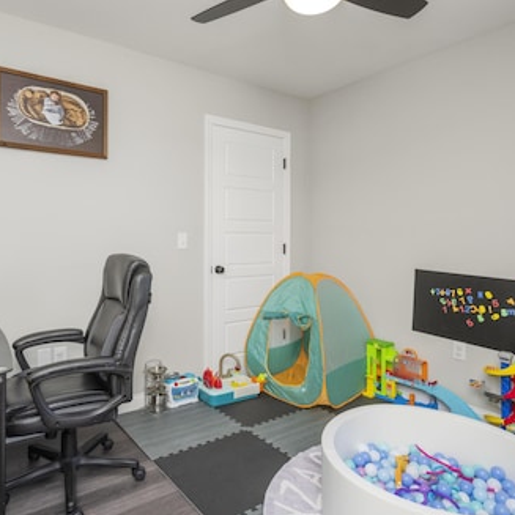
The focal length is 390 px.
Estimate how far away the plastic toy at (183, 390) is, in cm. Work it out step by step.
Endpoints: (176, 374), (176, 408)
True size ≈ 24.9 cm
Size in pixels = 408 - 374 = 34 px
Depth = focal length × true size / size in pixels = 390 × 24.9 / 34 = 285.6 cm
